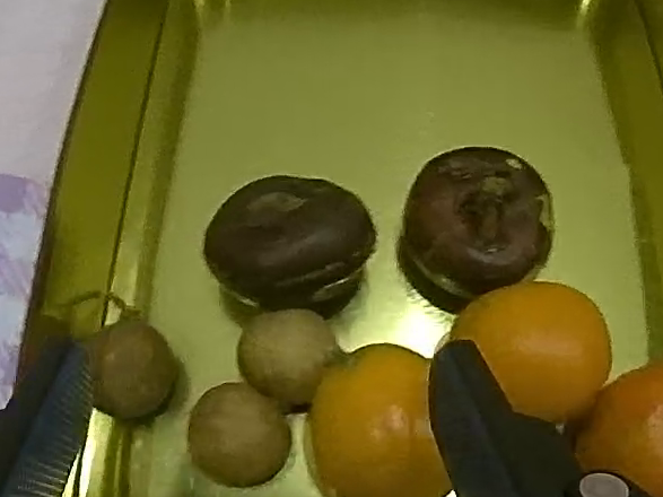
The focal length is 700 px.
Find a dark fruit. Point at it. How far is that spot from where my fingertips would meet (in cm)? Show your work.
Where the fingertips would meet: at (254, 351), depth ≈ 13.1 cm
Dark fruit: at (287, 243), depth ≈ 16.1 cm
Forward = object depth − fingertip depth = 16.1 − 13.1 = 3.0 cm
Right of the fingertips ≈ 0.7 cm
Down from the fingertips ≈ -1.8 cm
Total distance = √(forward² + right² + down²) = √(3.0² + 0.7² + (-1.8)²) = 3.6 cm
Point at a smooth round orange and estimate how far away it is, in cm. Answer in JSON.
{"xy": [544, 340], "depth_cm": 14.3}
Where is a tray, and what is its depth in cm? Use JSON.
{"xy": [350, 3], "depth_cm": 23.5}
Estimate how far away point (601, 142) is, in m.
0.20
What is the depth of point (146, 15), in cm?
21.0
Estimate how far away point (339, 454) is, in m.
0.14
